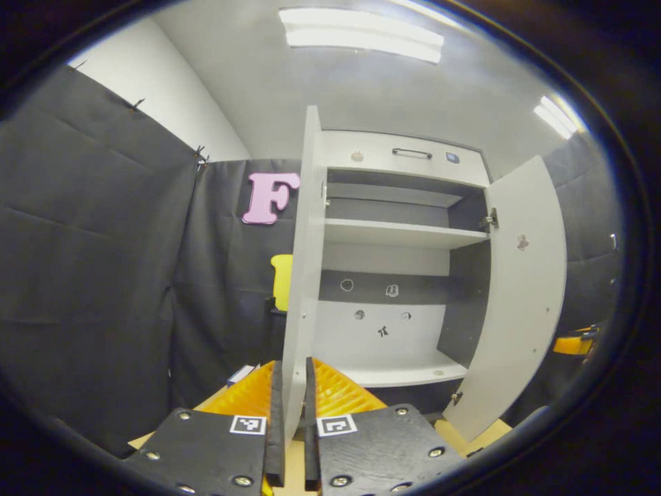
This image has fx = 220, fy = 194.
**which is deeper the point at (396, 335) or the point at (166, 383)
A: the point at (166, 383)
B: the point at (396, 335)**
A

**What's the distance to the point at (131, 187) from the camera position?
A: 774 mm
B: 1201 mm
C: 322 mm
D: 499 mm**
A

**What's the 3D distance the point at (347, 292) to the point at (396, 335)?
A: 211 mm
B: 97 mm
C: 44 mm**
A

**Please determine how far apart the point at (206, 177) and the point at (131, 187) are.
A: 1330 mm
B: 446 mm
C: 770 mm
D: 2297 mm**
B

**Which one's nearer, the point at (386, 353) or the point at (246, 188)?
A: the point at (386, 353)
B: the point at (246, 188)**
A

**How far away from the viewer does the point at (206, 177) sit?
A: 4786 mm
B: 2195 mm
C: 1007 mm**
C

**Would you say the point at (347, 292) lies more than 1000 mm from where the camera is?
A: No
B: Yes**
A

**How far is the point at (166, 383) from the point at (386, 353)?
A: 548 mm
B: 1090 mm
C: 2168 mm
D: 4314 mm**
B

